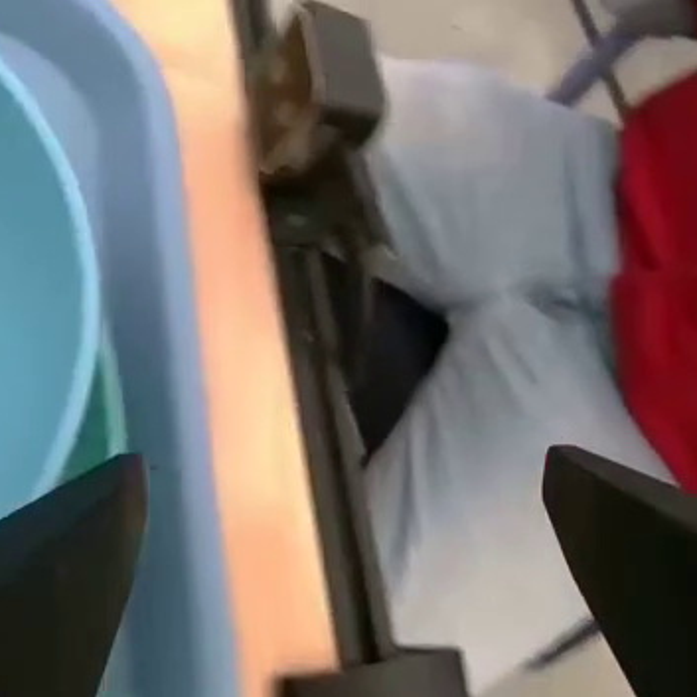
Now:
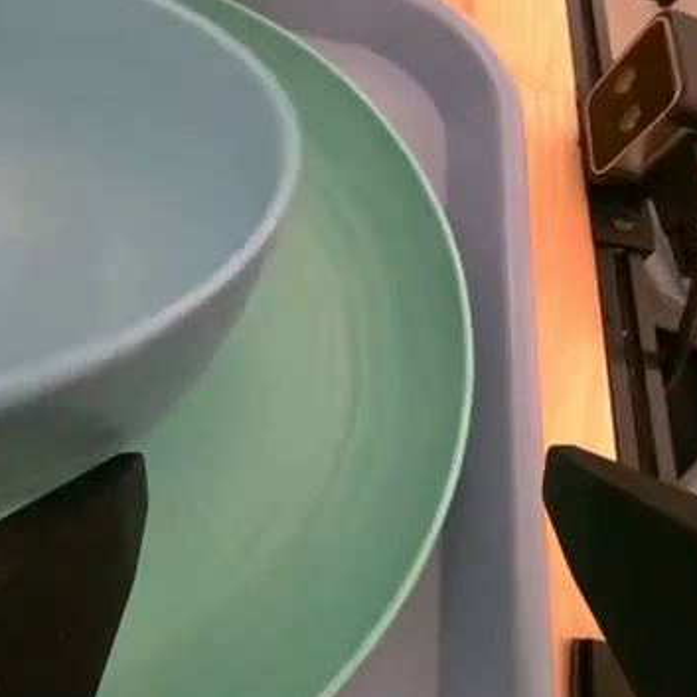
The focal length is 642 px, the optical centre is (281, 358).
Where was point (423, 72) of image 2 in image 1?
[63, 57]
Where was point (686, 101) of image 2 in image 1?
[327, 101]
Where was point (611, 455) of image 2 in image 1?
[299, 470]
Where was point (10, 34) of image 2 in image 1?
out of view
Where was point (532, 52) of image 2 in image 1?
[190, 29]
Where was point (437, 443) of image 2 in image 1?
hidden
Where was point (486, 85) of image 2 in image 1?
[132, 77]
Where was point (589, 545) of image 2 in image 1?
on the gripper
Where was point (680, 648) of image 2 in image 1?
on the gripper
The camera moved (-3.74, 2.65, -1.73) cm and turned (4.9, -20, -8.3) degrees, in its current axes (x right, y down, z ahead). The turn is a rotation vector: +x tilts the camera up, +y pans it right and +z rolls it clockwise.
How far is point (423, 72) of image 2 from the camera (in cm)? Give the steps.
Match in image 1: (63, 57)
Lens distortion: small
Corrected for the turn = (63, 57) rotated by (-4.9, 20, 8.3) degrees = (336, 122)
Parallax in x = 336 - 423 = -87 px
Pixels from centre = 336 - 281 = 55 px
Depth = (focal length * move right - pixels from centre * move ahead) / parallax = (642 * (-3.74) - 55 * (-1.73)) / (-87) = (-2401.08 - (-95.15)) / (-87) = -2305.93 / (-87) = 26.5 cm
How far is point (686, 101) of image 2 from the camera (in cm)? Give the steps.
Match in image 1: (327, 101)
Lens distortion: small
Corrected for the turn = (327, 101) rotated by (-4.9, 20, 8.3) degrees = (599, 168)
Parallax in x = 599 - 686 = -87 px
Pixels from centre = 599 - 281 = 318 px
Depth = (focal length * move right - pixels from centre * move ahead) / parallax = (642 * (-3.74) - 318 * (-1.73)) / (-87) = (-2401.08 - (-550.14)) / (-87) = -1850.94 / (-87) = 21.3 cm
